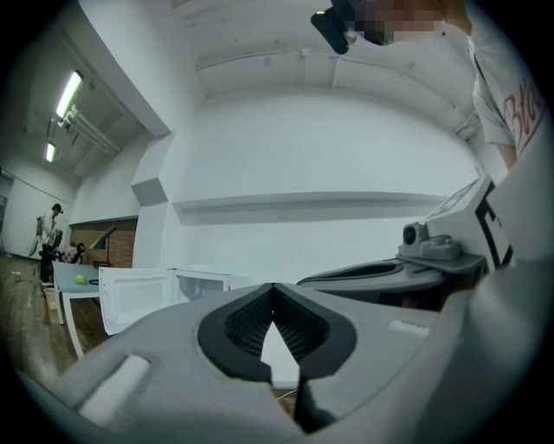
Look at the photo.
Tell me how far it is between the spot at (260,257) and the spot at (202,118). [millimetres] No need to be exact. Answer in a sentence.
=> The segment joining the spot at (260,257) and the spot at (202,118) has a length of 1673 mm.
The spot at (207,257) is less than 700 mm from camera, true?
=> no
Compute the depth of the spot at (267,159) in camera coordinates. [millimetres] No need to be exact. Answer in a sentence.
=> The z-distance from the camera to the spot at (267,159) is 919 mm.
Between the spot at (262,244) and the spot at (383,179), what's the distance in millimetres? No need to be exact. Answer in a sentence.
=> The spot at (262,244) and the spot at (383,179) sit about 1050 mm from each other.
